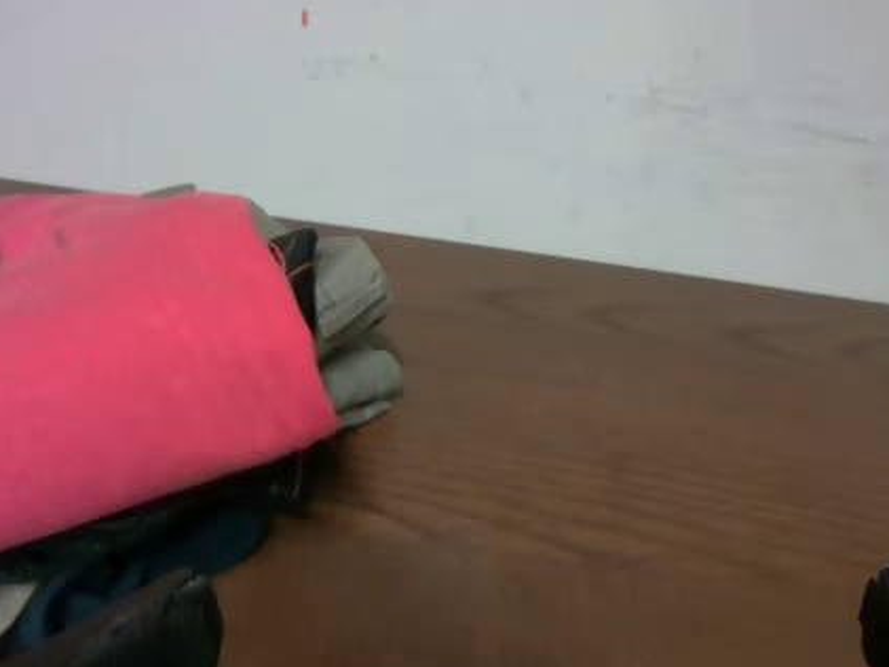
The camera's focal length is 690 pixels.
<question>What is the projected distance from the fingertips to the red shirt at (x=53, y=380) along the approach direction? Measure in cm.</question>
<answer>10.8 cm.</answer>
<question>The red shirt at (x=53, y=380) - right of the hand or not?</question>
<answer>No.</answer>
